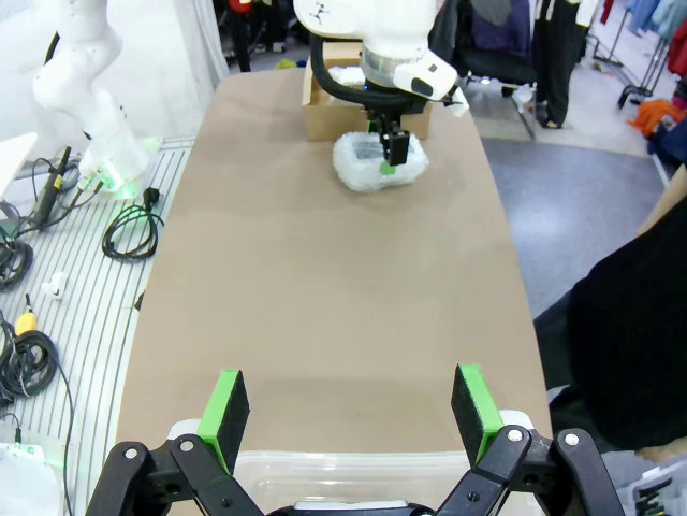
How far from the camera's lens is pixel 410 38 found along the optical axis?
0.42m

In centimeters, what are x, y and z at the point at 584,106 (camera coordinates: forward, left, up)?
(243.6, -184.3, 121.6)

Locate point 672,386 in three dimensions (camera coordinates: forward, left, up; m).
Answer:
(0.382, -0.452, -0.166)

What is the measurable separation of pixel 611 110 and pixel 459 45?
150.0 centimetres

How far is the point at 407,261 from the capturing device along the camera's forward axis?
591 millimetres

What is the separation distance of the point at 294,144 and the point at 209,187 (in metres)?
0.19

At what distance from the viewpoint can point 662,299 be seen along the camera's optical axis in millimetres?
407

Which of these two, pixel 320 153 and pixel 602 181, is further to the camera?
pixel 602 181

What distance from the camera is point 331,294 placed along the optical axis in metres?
0.56

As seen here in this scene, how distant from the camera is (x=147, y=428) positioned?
1.493 feet

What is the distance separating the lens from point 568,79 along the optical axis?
6.521 feet

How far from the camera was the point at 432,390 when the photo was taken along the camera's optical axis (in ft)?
1.58

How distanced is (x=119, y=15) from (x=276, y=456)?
1.94 metres

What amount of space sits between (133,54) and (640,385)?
221.2cm

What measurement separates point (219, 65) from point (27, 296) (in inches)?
72.81

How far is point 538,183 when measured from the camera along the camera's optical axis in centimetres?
195.7

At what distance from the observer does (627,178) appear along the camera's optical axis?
2.02m

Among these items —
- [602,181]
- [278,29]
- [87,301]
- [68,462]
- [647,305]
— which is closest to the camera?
[647,305]

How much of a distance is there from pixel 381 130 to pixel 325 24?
193 mm

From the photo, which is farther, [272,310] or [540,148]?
[540,148]

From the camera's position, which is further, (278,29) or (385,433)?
(278,29)

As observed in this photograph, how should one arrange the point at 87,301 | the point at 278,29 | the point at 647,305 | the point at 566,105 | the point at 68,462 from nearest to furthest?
the point at 647,305 → the point at 68,462 → the point at 87,301 → the point at 566,105 → the point at 278,29

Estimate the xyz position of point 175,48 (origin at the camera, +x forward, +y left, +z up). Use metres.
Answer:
(1.566, 0.815, 1.044)
